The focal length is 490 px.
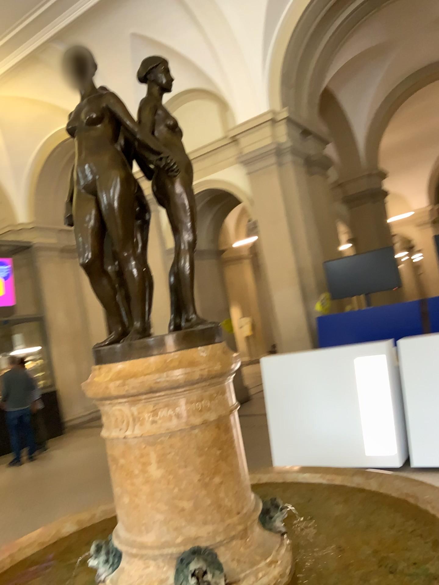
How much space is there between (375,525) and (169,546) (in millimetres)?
854

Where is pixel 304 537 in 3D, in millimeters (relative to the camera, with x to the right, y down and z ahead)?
(293, 862, 1710)

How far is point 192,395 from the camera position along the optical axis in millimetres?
1472

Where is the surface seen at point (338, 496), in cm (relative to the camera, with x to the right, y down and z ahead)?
(50, 88, 209)

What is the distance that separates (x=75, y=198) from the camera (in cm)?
156

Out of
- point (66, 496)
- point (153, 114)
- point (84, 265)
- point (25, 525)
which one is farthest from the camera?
point (66, 496)

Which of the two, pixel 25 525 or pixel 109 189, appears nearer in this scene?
pixel 109 189

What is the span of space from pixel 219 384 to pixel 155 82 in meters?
1.08

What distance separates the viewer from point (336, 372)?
4688 millimetres

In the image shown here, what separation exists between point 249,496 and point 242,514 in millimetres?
78

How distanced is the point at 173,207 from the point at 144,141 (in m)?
0.23

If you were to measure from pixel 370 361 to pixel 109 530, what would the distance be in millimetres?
2949

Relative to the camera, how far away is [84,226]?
154cm

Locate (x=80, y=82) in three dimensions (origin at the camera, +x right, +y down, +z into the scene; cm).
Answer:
(-46, -68, 160)

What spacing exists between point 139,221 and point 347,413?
357 centimetres

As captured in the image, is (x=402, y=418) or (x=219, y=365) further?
(x=402, y=418)

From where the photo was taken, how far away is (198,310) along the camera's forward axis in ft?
5.77

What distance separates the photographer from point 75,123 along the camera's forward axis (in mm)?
1578

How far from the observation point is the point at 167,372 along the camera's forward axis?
144 centimetres

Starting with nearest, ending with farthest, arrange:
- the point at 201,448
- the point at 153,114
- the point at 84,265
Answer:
the point at 201,448
the point at 84,265
the point at 153,114

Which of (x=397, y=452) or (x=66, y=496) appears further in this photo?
(x=397, y=452)

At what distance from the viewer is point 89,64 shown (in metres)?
1.61

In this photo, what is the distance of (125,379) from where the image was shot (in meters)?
1.44
